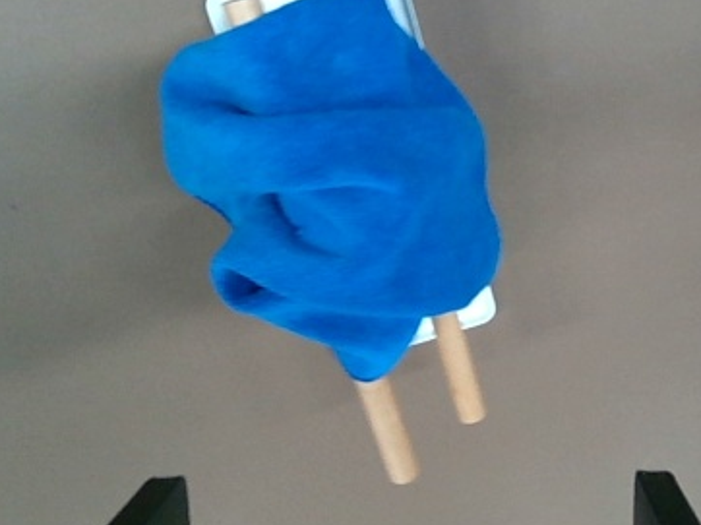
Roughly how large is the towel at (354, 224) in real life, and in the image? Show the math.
Physical size ≈ 15.5 cm
Opposite edges: (269, 14), (405, 350)
Size in pixels = sqrt((405 - 269)^2 + (350 - 14)^2) = 362 px
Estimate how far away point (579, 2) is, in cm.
43.4
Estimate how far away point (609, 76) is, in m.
0.452
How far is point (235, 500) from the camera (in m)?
0.508
